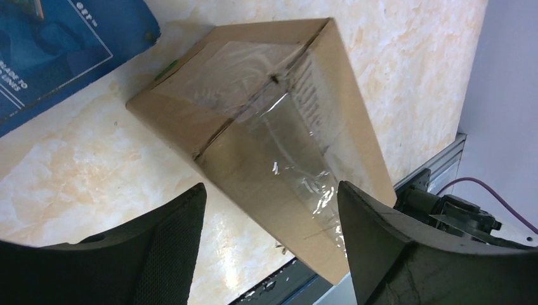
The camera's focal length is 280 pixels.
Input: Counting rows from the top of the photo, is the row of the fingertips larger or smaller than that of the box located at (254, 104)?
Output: larger
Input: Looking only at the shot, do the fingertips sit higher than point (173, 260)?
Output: yes
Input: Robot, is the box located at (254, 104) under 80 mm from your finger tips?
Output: yes
